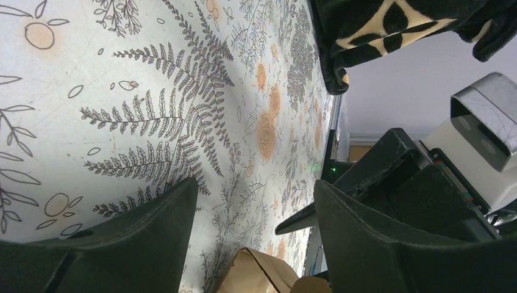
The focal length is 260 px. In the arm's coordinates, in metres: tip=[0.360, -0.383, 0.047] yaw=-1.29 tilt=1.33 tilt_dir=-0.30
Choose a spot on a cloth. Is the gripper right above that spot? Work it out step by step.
Cloth: at (365, 28)
Spot straight below the gripper: (203, 180)
Gap right in the picture ≈ 0.266 m
Gap up in the picture ≈ 0.214 m
Picture right, in the arm's axes = (cos(yaw), sin(yaw)) = (cos(-1.29), sin(-1.29)) = (0.277, -0.961)
Picture up, in the arm's axes = (-sin(yaw), cos(yaw)) = (0.961, 0.277)
Move = gap right × picture right + gap up × picture up = 0.266 × (0.277, -0.961) + 0.214 × (0.961, 0.277) = (0.279, -0.196) m
Goal = tip + move = (0.360, -0.383) + (0.279, -0.196) = (0.639, -0.579) m
Distance to move = √(0.279² + (-0.196)²) = 0.341 m
Lined up (within 0.02 m)? 0.341 ≥ 0.02, so no
